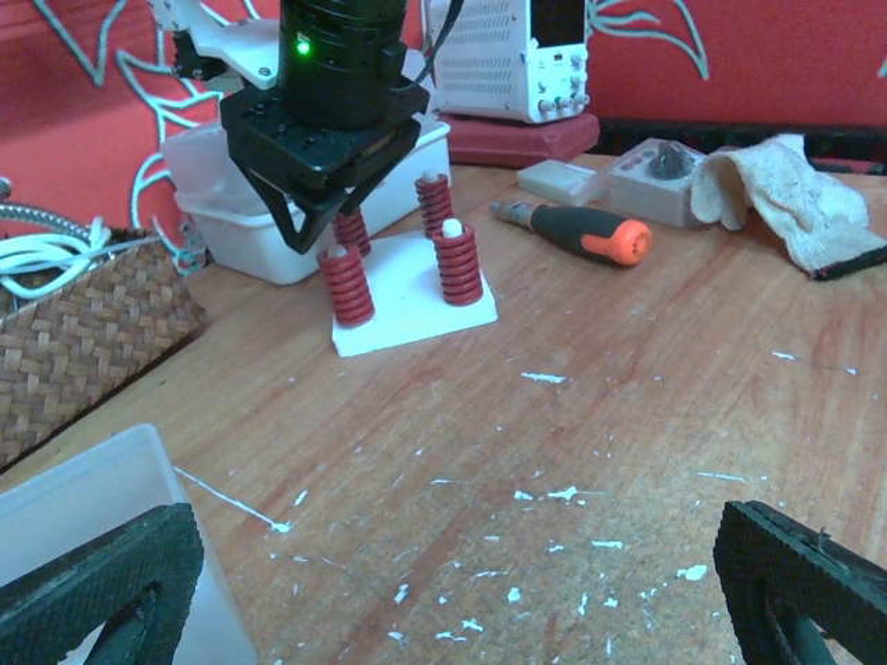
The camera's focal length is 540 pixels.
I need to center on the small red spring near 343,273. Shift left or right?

Left

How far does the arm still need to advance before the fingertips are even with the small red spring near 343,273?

Around 11.0 in

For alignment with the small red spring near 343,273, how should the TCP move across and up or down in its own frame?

Left: 3.1 in, down: 1.8 in

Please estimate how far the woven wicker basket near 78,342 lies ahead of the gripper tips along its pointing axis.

Around 10.0 in

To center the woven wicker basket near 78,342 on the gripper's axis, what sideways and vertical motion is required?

Left: 10.2 in, down: 3.5 in

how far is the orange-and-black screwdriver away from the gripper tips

Around 14.4 in

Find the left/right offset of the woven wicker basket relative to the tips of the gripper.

Left: 10.2 in

